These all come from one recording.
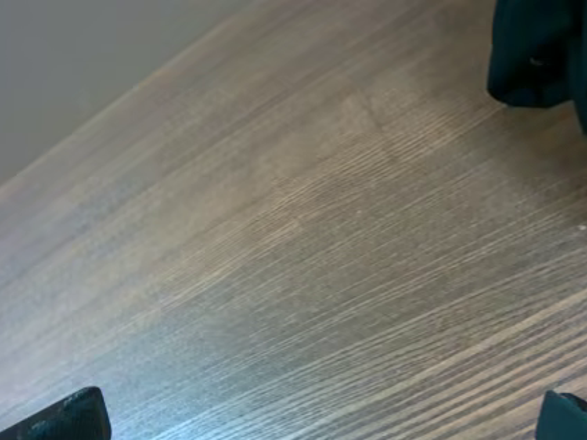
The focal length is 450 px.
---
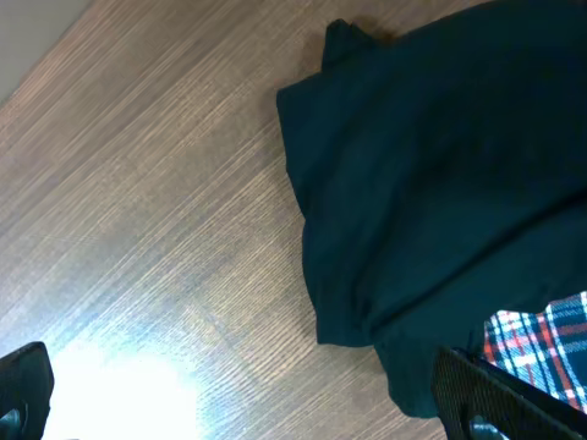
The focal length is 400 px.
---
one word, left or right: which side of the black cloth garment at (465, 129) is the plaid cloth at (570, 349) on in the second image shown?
right

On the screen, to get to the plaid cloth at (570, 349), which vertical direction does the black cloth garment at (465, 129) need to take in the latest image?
down

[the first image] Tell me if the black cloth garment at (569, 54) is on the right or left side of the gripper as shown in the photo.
right

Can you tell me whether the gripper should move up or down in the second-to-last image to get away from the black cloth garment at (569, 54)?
down

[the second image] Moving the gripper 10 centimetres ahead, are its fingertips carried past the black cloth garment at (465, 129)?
no

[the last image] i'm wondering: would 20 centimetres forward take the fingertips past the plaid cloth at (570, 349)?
yes

